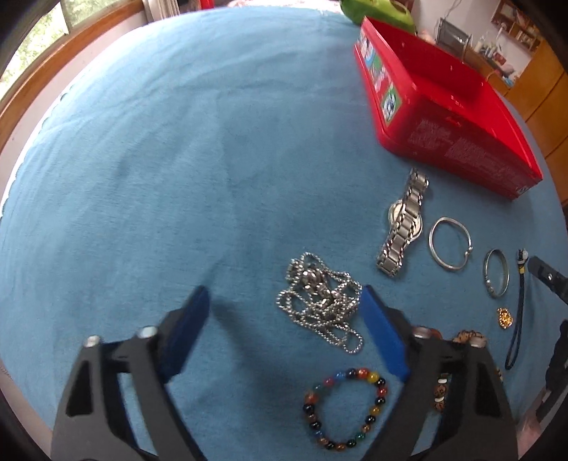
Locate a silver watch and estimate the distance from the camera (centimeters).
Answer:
(402, 223), 14.2 centimeters

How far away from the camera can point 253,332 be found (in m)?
0.120

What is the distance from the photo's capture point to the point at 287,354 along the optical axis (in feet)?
0.383

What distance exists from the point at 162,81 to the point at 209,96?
3.68 inches

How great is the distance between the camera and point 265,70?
19.8 cm

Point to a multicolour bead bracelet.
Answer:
[346, 407]

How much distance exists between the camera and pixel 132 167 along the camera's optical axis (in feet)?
0.488

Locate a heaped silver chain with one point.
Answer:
[321, 301]

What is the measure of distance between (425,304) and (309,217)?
0.354 feet

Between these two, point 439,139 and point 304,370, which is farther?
point 439,139

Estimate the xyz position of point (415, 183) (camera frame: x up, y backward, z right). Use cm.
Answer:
(4.2, -15.4, 10.9)

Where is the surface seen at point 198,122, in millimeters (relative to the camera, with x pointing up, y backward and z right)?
(99, -166, -76)

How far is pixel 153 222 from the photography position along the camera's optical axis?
13.5cm

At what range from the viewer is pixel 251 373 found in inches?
4.40

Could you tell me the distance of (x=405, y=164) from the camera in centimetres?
16.6

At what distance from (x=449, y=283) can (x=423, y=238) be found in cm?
4.5

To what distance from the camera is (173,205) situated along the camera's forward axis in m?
0.140

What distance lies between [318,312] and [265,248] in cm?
5.1

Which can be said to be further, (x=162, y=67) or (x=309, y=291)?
(x=162, y=67)

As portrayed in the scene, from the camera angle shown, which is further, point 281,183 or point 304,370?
point 281,183
